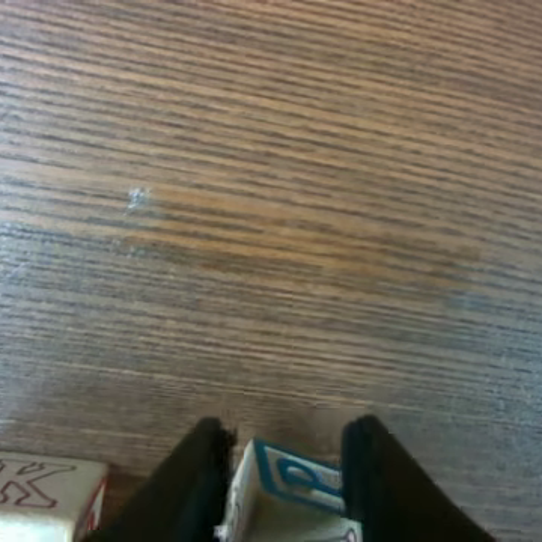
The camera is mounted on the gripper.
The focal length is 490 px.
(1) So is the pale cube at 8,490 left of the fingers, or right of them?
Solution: Looks like left.
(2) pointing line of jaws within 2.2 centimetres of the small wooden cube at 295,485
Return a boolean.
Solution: True
